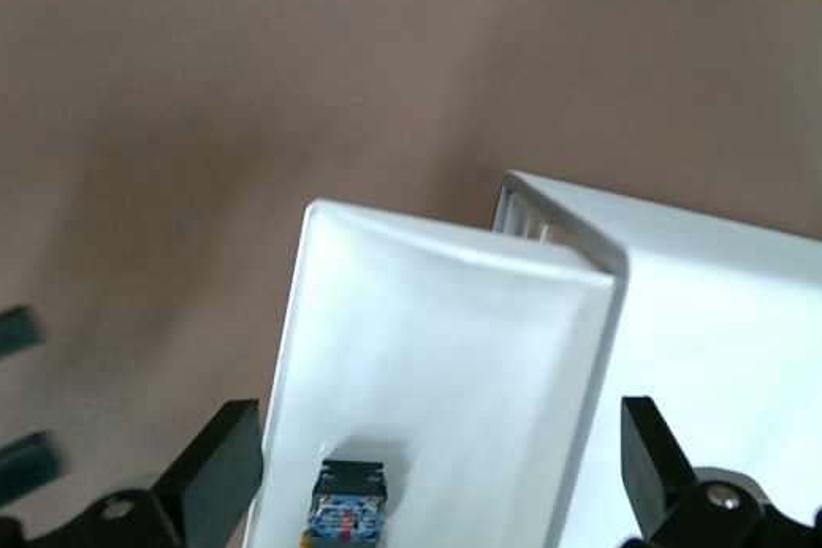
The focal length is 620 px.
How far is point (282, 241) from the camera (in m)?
0.505
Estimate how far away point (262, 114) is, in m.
0.485
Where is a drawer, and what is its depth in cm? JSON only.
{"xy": [445, 325], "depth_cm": 31.4}
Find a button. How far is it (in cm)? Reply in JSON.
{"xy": [349, 509], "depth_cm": 29.5}
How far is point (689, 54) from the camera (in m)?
0.528
